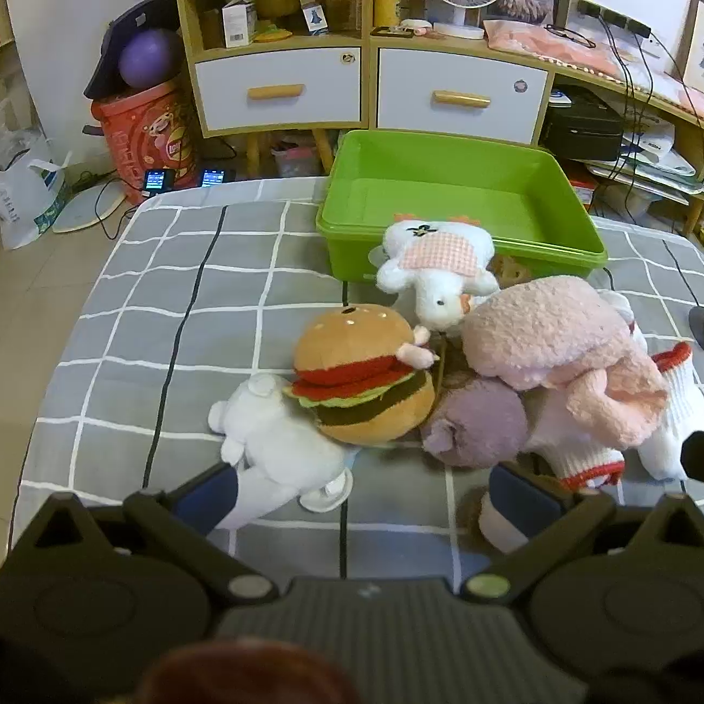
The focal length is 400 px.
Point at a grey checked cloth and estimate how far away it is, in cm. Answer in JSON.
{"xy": [154, 304], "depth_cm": 32.5}
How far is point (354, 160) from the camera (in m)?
0.421
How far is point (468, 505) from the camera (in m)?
0.236
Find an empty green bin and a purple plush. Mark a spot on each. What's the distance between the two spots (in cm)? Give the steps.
Empty green bin: pixel (457, 184), depth ≈ 44.4 cm
Purple plush: pixel (474, 423), depth ≈ 20.8 cm
Gap across the image ≈ 25.9 cm
Depth gap = 44.4 − 20.8 = 23.6 cm
Distance = √(gap across the image² + depth gap²) = √(25.9² + 23.6²) = 35.0 cm
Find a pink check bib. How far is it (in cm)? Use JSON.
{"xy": [436, 266], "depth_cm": 23.6}
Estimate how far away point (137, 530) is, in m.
0.075
